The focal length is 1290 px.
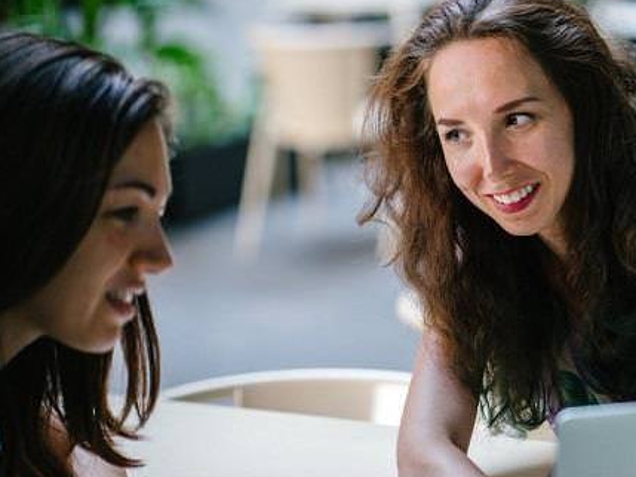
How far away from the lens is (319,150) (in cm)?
654

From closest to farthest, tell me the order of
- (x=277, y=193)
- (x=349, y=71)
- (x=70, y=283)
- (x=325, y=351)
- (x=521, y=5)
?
(x=70, y=283) < (x=521, y=5) < (x=325, y=351) < (x=349, y=71) < (x=277, y=193)

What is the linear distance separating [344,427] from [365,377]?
336mm

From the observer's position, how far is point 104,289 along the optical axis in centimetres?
96

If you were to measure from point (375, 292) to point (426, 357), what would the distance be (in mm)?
3630

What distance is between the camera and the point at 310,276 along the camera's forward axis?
524 centimetres

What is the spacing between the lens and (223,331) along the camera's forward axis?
452 cm

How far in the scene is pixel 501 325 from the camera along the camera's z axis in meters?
1.38

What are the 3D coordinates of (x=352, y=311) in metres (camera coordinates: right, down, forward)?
(0.13, 0.27, 4.76)

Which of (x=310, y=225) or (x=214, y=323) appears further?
(x=310, y=225)

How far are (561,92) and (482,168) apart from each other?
134mm

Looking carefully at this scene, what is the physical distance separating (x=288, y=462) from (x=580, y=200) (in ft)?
1.36

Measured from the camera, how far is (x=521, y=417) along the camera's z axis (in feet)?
4.56

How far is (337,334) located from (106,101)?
3.58m

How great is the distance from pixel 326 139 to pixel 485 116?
432 centimetres

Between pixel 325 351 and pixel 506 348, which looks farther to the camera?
pixel 325 351

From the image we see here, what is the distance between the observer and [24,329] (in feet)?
3.25

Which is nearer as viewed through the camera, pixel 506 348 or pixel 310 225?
pixel 506 348

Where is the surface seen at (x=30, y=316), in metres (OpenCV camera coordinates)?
(-0.21, 0.06, 0.97)

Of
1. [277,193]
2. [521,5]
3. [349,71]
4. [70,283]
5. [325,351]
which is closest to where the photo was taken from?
[70,283]

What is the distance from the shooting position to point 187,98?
629cm

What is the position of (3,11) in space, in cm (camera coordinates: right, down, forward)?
(-67, -48, 279)

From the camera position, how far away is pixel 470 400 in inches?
53.5
